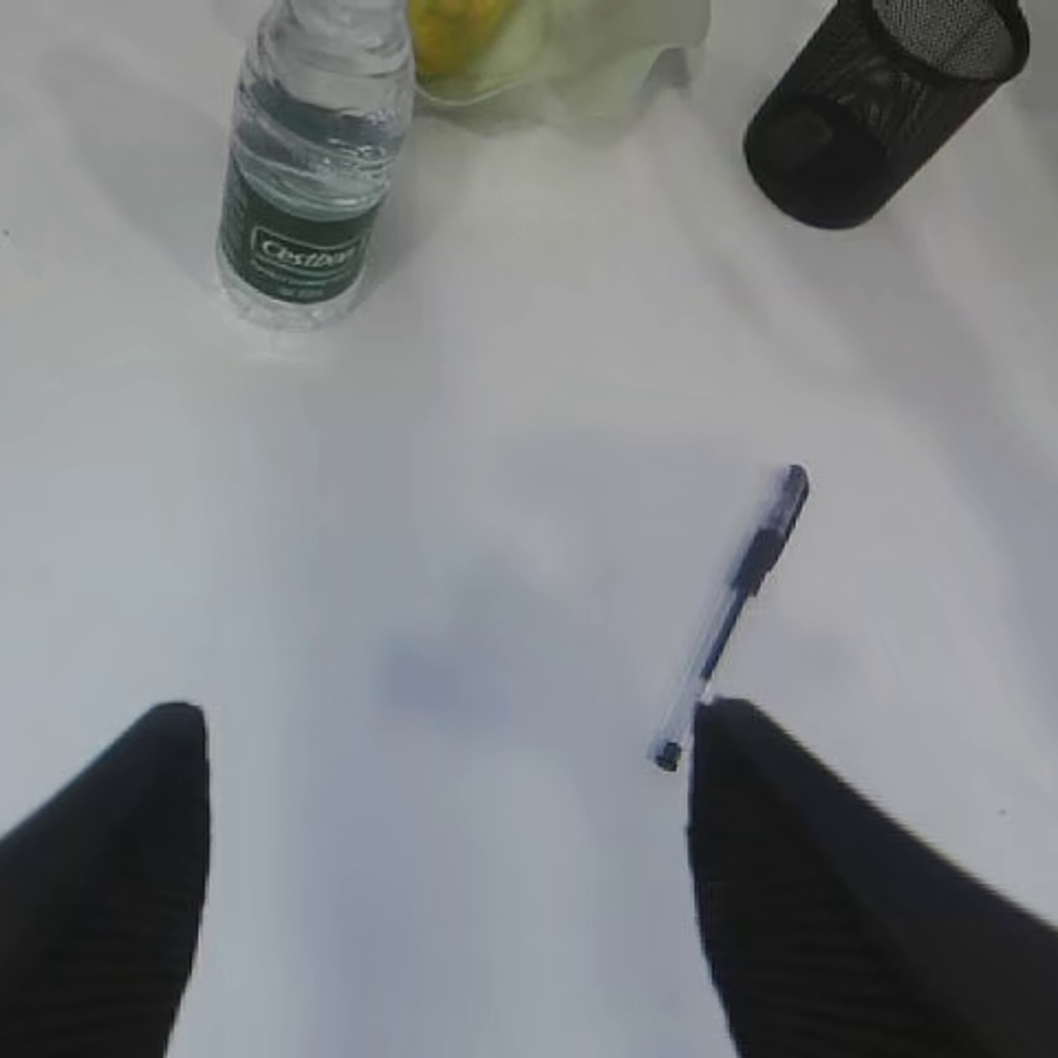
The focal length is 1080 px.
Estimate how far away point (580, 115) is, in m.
0.514
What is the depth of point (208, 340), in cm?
43.1
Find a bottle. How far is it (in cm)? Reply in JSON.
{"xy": [322, 120], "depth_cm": 34.1}
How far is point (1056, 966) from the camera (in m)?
0.070
